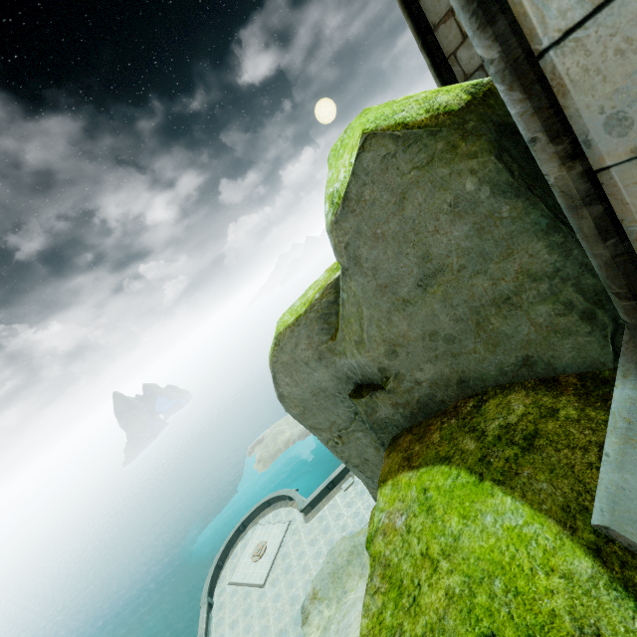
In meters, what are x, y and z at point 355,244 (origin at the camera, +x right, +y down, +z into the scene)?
(0.32, -0.64, 2.75)

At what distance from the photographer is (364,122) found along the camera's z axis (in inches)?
101

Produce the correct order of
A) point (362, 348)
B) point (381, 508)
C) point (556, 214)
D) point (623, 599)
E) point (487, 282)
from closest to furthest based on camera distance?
point (623, 599) → point (556, 214) → point (487, 282) → point (381, 508) → point (362, 348)

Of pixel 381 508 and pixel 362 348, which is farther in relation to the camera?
pixel 362 348

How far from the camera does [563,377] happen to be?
225cm

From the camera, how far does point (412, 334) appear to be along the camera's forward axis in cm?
278

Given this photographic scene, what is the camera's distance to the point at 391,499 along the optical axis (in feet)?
8.17

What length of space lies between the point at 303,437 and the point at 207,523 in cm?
3391

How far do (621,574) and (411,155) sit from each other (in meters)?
2.59

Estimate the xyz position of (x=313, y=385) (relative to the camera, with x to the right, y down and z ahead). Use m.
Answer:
(-0.07, 0.87, 4.11)

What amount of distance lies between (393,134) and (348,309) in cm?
150

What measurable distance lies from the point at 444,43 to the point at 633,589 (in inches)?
203

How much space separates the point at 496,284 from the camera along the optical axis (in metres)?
2.31

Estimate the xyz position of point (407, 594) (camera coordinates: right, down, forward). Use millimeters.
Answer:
(526, 1631, 1881)

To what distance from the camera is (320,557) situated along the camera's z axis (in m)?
26.1

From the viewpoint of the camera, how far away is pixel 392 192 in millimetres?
2451

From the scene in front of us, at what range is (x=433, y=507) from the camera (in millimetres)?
2125

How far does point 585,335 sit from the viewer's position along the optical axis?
2102 mm

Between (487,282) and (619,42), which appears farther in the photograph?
(487,282)

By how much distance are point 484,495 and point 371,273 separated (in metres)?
1.79

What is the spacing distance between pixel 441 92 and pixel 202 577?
82.4 meters

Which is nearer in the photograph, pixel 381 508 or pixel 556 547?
pixel 556 547

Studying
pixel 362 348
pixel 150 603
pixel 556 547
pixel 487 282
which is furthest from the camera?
pixel 150 603
